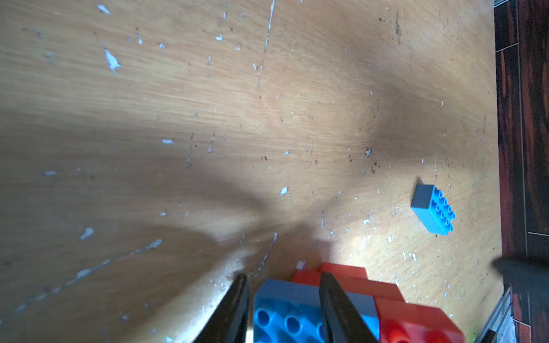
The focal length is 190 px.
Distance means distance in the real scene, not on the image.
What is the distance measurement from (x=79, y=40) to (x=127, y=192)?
0.203ft

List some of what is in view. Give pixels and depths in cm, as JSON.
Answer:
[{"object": "loose light blue brick", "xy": [433, 209], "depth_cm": 22.2}]

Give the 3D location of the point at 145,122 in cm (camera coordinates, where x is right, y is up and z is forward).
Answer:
(-6.4, 2.3, 9.2)

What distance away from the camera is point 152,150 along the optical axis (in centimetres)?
9.3

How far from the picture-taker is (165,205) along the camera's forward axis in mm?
95

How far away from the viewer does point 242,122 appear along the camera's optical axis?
0.12 metres

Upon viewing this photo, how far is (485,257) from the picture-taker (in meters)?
0.41

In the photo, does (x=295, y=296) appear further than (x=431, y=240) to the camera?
No

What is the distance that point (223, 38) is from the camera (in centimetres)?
11.2

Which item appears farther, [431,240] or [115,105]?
[431,240]

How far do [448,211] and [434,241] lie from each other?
54mm

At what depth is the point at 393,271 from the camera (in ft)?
0.68

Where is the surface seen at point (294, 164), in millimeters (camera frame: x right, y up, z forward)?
(11, 6, 138)

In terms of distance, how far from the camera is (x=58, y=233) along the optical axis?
0.249 ft

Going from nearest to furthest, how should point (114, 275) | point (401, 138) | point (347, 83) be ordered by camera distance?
point (114, 275) < point (347, 83) < point (401, 138)

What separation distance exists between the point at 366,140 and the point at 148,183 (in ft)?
0.58

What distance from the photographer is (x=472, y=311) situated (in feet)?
1.17

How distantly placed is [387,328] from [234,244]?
0.283 ft
